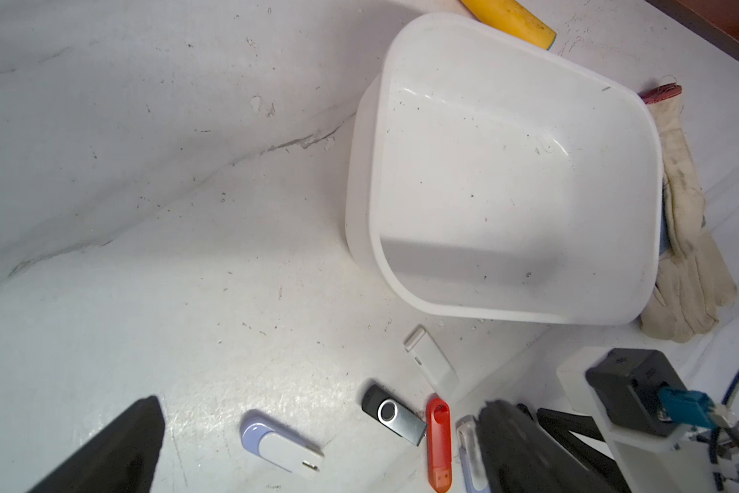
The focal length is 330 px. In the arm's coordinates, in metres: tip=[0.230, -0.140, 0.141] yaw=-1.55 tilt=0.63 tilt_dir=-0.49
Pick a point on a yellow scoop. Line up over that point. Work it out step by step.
Yellow scoop: at (495, 7)
Where the gripper would land: (260, 329)
Gap right in the image ≈ 0.179 m
Gap up in the image ≈ 0.230 m
Image right, in the arm's axes = (cos(yaw), sin(yaw)) = (cos(-1.55), sin(-1.55)) = (0.021, -1.000)
Image up, in the arm's axes = (-sin(yaw), cos(yaw)) = (1.000, 0.021)
Move = gap right × image right + gap up × image up = 0.179 × (0.021, -1.000) + 0.230 × (1.000, 0.021) = (0.234, -0.174) m
New position = tip + move = (0.230, -0.140) + (0.234, -0.174) = (0.464, -0.314) m
Length of the move = √(0.234² + (-0.174)²) = 0.292 m
Already lined up (within 0.02 m)? 0.292 ≥ 0.02, so no
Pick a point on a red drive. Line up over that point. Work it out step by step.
Red drive: at (439, 412)
Where the gripper would land: (260, 329)
Gap right in the image ≈ 0.138 m
Gap up in the image ≈ -0.068 m
Image right, in the arm's axes = (cos(yaw), sin(yaw)) = (cos(-1.55), sin(-1.55)) = (0.021, -1.000)
Image up, in the arm's axes = (-sin(yaw), cos(yaw)) = (1.000, 0.021)
Move = gap right × image right + gap up × image up = 0.138 × (0.021, -1.000) + (-0.068) × (1.000, 0.021) = (-0.065, -0.139) m
New position = tip + move = (0.230, -0.140) + (-0.065, -0.139) = (0.165, -0.279) m
Length of the move = √((-0.065)² + (-0.139)²) = 0.153 m
Already lined up (within 0.02 m)? 0.153 ≥ 0.02, so no
